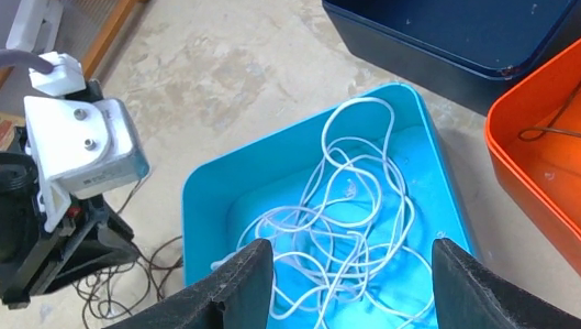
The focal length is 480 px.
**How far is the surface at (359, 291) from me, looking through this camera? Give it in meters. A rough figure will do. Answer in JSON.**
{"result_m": 0.31}

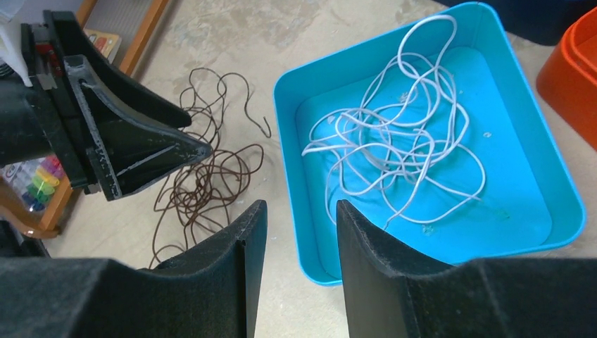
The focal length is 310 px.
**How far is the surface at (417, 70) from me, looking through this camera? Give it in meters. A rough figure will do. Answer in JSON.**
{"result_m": 0.29}

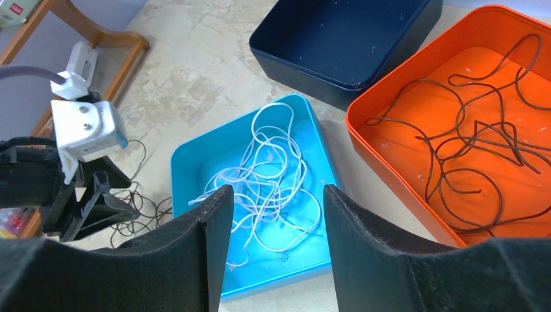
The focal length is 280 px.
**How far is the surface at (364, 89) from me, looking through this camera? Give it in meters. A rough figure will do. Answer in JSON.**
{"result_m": 0.29}

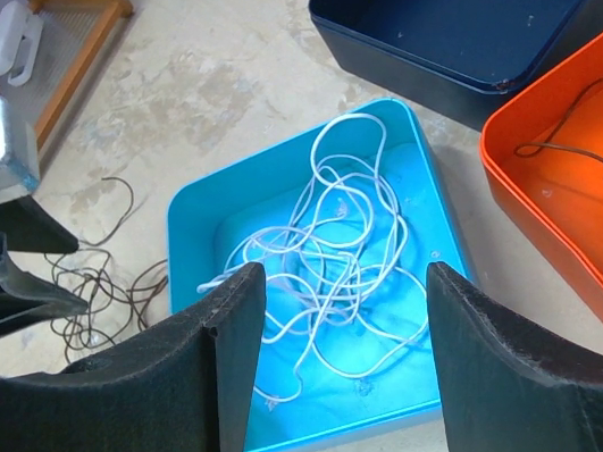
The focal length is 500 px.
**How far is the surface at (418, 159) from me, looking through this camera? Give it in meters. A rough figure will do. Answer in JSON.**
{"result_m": 0.34}

